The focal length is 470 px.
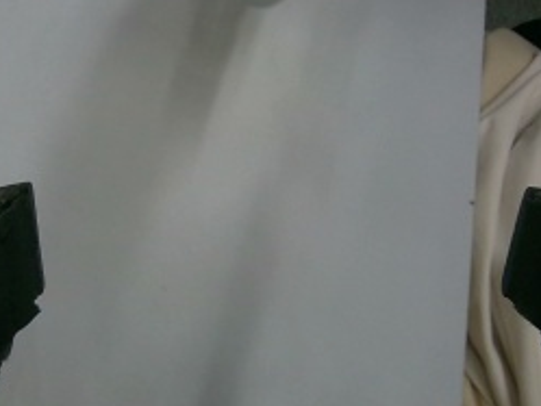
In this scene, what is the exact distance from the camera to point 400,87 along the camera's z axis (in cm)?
28.6

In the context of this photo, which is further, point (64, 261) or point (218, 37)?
point (218, 37)

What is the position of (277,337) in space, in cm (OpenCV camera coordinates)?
(0.2, 6.4, 22.8)

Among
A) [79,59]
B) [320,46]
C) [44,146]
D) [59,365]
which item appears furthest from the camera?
[320,46]

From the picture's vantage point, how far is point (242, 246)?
240 mm

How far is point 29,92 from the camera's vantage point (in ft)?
0.842

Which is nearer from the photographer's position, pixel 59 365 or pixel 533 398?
pixel 59 365

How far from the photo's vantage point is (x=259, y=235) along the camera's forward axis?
24.4 centimetres

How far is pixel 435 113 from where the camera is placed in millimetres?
283

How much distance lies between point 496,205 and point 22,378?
27.8 cm

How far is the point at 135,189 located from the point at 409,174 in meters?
0.149

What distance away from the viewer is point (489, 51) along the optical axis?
1.232ft

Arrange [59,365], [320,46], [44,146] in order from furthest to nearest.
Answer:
[320,46] → [44,146] → [59,365]

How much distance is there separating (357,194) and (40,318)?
172mm

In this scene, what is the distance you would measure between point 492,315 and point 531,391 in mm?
42

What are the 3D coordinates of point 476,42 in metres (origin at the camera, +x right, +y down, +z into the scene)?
(0.129, -0.102, 0.305)

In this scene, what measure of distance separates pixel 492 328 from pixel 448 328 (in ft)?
0.196

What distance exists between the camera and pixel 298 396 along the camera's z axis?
0.220 metres

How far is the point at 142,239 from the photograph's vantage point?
23.5 centimetres

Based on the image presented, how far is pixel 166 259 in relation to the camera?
0.233 metres

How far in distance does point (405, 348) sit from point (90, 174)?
18.1 centimetres

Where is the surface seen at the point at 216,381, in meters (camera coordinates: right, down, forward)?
(-0.025, 0.082, 0.218)

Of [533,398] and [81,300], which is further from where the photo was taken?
[533,398]
